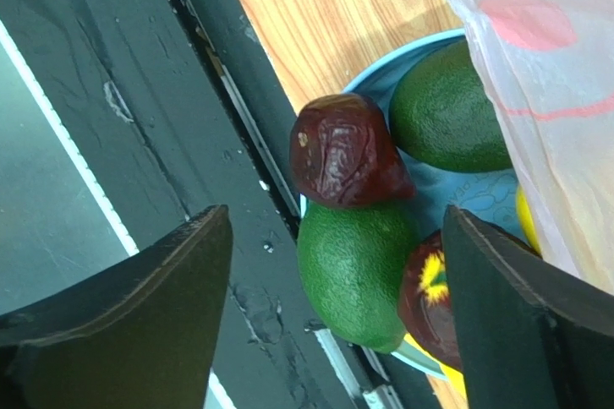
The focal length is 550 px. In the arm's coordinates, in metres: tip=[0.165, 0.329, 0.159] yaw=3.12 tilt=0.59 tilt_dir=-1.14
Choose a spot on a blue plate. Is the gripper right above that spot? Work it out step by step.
Blue plate: pixel (458, 191)
Going straight down, the gripper lands at: (399, 119)
Offset right in the picture ~ 0.025 m
Offset up in the picture ~ -0.044 m
Picture right, in the arm's axes = (cos(yaw), sin(yaw)) = (cos(3.12), sin(3.12)) = (-1.000, 0.022)
Picture up, in the arm's axes = (-sin(yaw), cos(yaw)) = (-0.022, -1.000)
Move = offset right * picture right + offset up * picture up = 0.025 * (-1.000, 0.022) + (-0.044) * (-0.022, -1.000) = (-0.024, 0.045) m
New position = tip + move = (0.165, 0.329) + (-0.024, 0.045) = (0.141, 0.374) m
Distance to move = sqrt((-0.024)**2 + 0.045**2) = 0.051 m
Lined up (within 0.02 m)? 0.051 >= 0.02, so no
